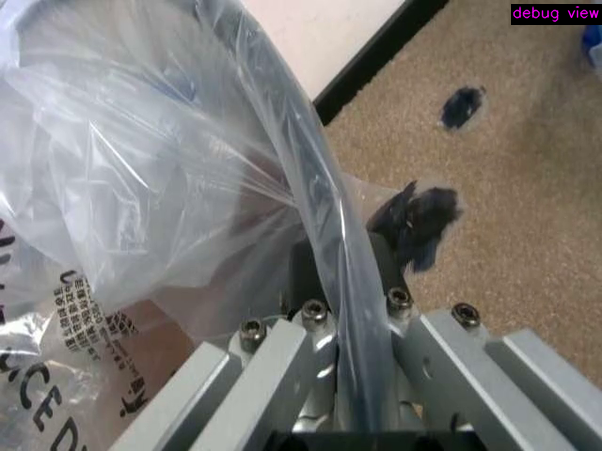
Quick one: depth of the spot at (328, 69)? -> The depth at the spot at (328, 69) is 48 cm.
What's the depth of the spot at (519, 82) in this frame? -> The camera is separated from the spot at (519, 82) by 39 cm.
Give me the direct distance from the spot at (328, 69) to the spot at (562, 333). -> The actual distance between the spot at (328, 69) and the spot at (562, 333) is close to 39 cm.
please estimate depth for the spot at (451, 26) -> The spot at (451, 26) appears at a camera distance of 46 cm.
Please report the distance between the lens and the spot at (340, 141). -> The spot at (340, 141) appears at a camera distance of 52 cm.
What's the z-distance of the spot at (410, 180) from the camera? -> The distance between the lens and the spot at (410, 180) is 44 cm.
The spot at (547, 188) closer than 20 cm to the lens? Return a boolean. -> false
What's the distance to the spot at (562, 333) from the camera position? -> Looking through the camera, the spot at (562, 333) is about 31 cm away.
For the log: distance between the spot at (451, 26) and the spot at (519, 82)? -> From the spot at (451, 26) to the spot at (519, 82) it is 12 cm.
